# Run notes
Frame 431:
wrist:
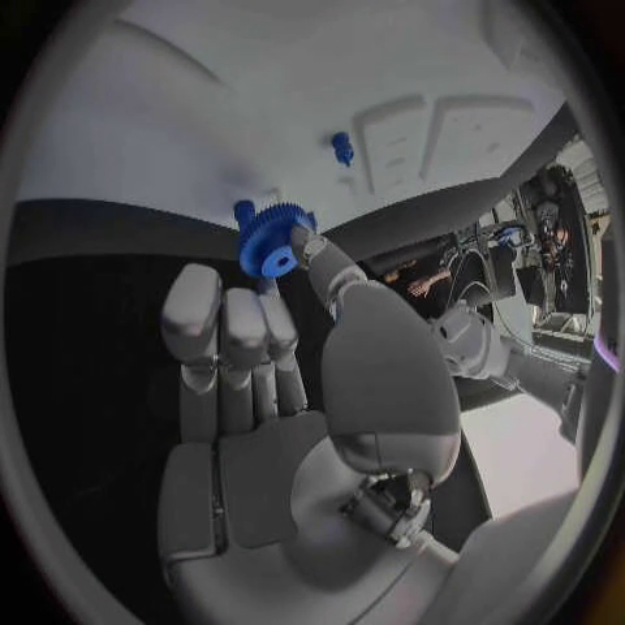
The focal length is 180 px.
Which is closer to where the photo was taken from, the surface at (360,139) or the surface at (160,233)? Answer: surface at (360,139)
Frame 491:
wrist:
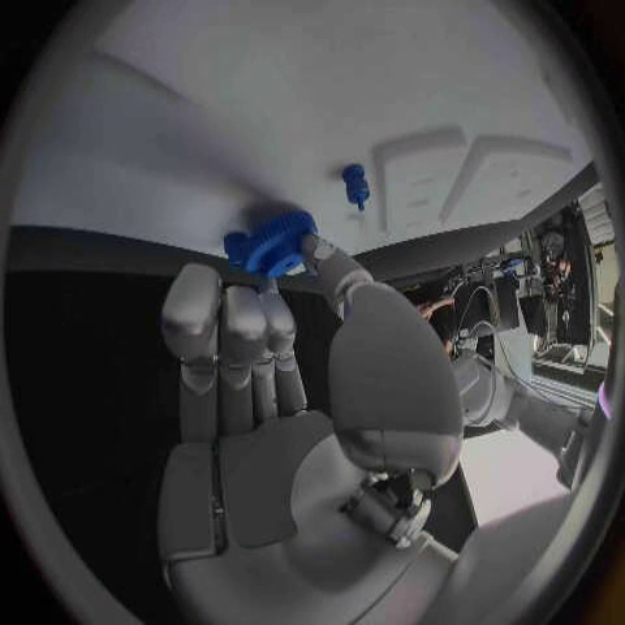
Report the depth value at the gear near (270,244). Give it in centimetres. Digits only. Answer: 11.6
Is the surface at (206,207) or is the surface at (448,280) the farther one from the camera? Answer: surface at (448,280)
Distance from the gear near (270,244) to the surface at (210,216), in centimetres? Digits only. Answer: 4.7
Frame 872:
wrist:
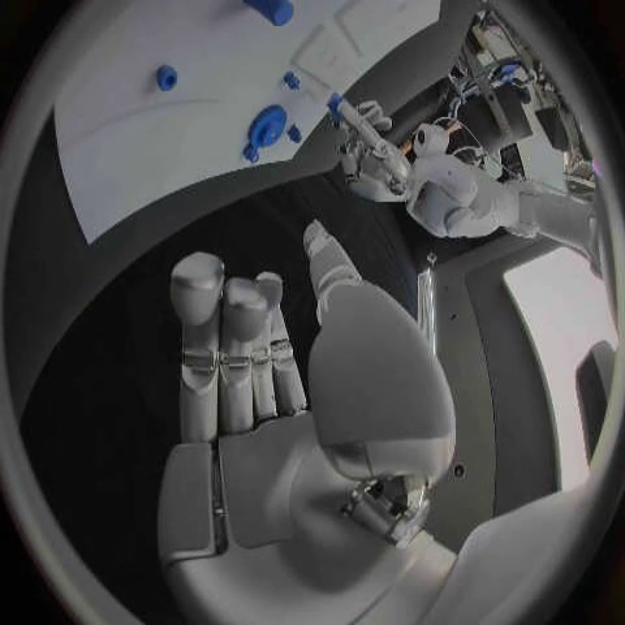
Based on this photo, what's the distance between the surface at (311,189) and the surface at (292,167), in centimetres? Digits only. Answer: 70.4
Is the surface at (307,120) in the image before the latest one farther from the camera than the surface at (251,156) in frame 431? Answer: no
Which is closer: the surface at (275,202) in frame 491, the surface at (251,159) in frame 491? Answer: surface at (251,159) in frame 491
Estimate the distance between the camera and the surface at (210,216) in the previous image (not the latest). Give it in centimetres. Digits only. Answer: 10.5
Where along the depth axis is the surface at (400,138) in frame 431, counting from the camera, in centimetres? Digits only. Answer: 10.3
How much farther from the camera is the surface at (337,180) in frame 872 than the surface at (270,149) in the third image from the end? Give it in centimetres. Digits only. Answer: 119.4
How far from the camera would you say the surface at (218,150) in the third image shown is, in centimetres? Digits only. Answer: 17.2
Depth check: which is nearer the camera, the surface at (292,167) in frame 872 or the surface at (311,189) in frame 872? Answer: surface at (292,167) in frame 872
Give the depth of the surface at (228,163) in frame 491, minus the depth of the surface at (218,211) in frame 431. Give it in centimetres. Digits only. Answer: -8.4
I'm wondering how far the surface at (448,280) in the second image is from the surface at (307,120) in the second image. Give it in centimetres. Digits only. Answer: 155.9
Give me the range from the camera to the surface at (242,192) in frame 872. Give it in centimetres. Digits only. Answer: 33.9
